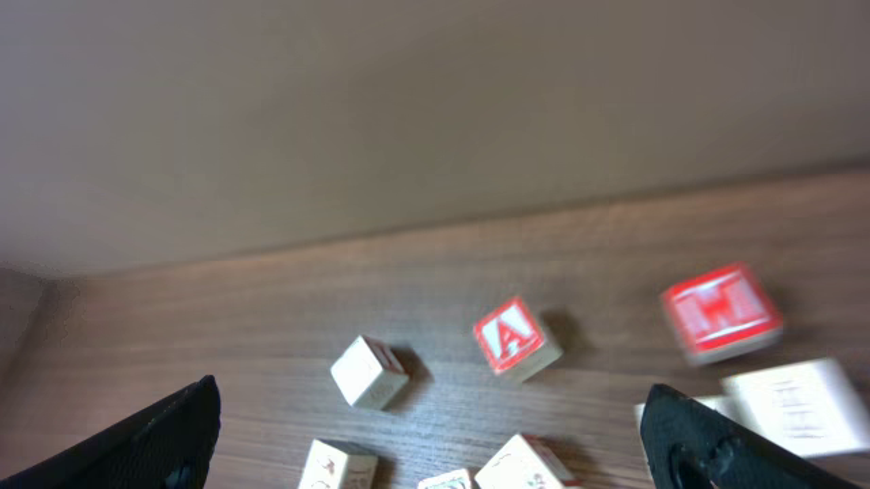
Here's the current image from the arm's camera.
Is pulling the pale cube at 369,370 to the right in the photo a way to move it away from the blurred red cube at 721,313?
no
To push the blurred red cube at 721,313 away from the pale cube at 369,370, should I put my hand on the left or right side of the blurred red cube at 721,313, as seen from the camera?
left
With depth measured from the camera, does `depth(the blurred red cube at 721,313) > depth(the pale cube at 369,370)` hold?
no
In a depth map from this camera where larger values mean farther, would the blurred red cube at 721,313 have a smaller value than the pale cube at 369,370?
yes
